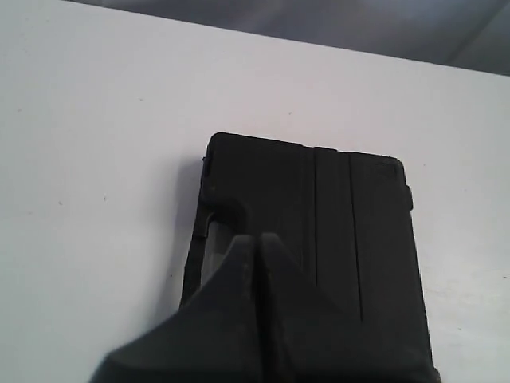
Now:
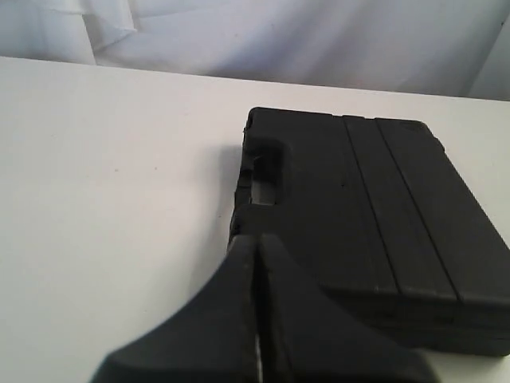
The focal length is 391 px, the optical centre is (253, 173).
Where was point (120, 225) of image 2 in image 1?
[68, 290]
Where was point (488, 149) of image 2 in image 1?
[465, 161]
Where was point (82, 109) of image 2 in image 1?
[15, 93]
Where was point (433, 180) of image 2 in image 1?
[389, 264]
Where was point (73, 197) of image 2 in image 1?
[16, 248]
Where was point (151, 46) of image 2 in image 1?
out of view
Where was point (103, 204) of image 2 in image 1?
[49, 259]
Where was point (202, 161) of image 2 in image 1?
[156, 186]
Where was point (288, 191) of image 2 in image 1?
hidden
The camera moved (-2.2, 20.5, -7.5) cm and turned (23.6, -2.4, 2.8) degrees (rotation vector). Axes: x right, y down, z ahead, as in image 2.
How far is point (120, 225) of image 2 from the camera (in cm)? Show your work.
Same point in image 1: (68, 290)
Lens distortion: small
With the camera's turn undone = (68, 290) rotated by (-23.6, 2.4, -2.8) degrees = (55, 511)
Parallax in y = 511 − 225 = 286 px
Pixels from centre = 511 − 173 = 338 px
Depth = (focal length × move down − pixels from centre × move ahead) ÷ parallax = (391 × 20.5 − 338 × (-7.5)) ÷ 286 = (8015.5 − (-2535)) ÷ 286 = 10550.5 ÷ 286 = 36.9 cm
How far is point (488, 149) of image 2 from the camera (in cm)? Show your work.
Same point in image 1: (465, 161)
Lens distortion: small
With the camera's turn undone = (465, 161) rotated by (-23.6, 2.4, -2.8) degrees = (506, 319)
Parallax in y = 319 − 149 = 170 px
Pixels from centre = 319 − 173 = 146 px
Depth = (focal length × move down − pixels from centre × move ahead) ÷ parallax = (391 × 20.5 − 146 × (-7.5)) ÷ 170 = (8015.5 − (-1095)) ÷ 170 = 9110.5 ÷ 170 = 53.6 cm
